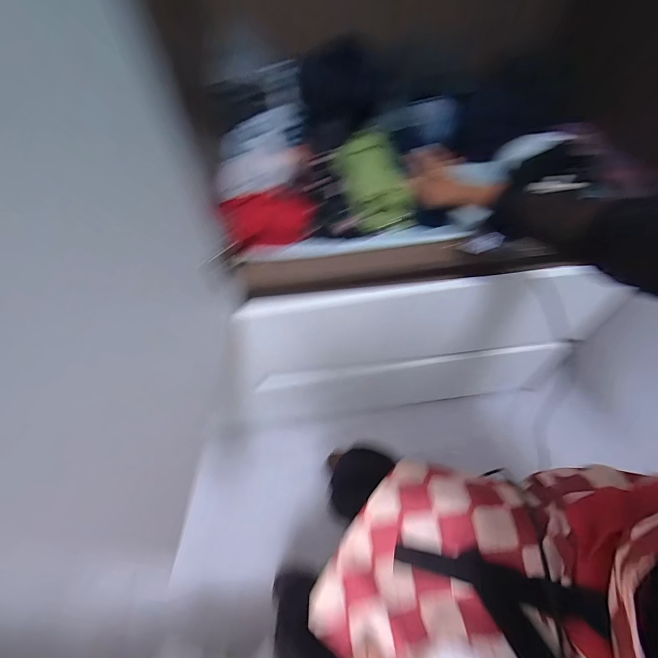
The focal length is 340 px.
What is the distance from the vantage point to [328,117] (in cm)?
69.2

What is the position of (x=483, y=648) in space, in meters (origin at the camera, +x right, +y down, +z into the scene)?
(0.158, 0.326, 0.347)

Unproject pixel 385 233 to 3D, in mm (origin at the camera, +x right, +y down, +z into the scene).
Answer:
(100, -168, 600)

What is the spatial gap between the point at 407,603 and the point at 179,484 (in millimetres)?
671

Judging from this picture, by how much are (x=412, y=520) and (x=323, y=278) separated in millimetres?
377

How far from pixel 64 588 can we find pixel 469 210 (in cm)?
103.9

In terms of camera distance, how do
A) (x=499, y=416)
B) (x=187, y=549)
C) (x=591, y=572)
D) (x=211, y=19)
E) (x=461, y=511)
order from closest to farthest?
1. (x=591, y=572)
2. (x=461, y=511)
3. (x=211, y=19)
4. (x=187, y=549)
5. (x=499, y=416)

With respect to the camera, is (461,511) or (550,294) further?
(550,294)

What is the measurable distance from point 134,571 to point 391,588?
0.649 meters

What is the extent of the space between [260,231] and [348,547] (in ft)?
1.524

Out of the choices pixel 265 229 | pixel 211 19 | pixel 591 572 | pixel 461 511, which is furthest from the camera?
pixel 211 19

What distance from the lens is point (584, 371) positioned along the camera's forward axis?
0.788m

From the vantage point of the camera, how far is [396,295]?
59.9cm

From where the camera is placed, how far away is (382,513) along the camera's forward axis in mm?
422

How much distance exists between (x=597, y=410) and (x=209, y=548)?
3.234 feet

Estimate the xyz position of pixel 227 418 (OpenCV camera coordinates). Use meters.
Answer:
(-0.279, 0.244, 0.931)

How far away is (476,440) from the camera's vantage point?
925mm

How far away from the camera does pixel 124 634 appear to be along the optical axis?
25.92 inches

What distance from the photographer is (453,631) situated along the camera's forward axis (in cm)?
35.7

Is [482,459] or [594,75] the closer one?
[594,75]

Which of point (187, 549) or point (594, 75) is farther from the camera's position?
point (187, 549)

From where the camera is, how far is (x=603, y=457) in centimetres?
80.8

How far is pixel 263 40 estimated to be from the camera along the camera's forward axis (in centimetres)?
64.1
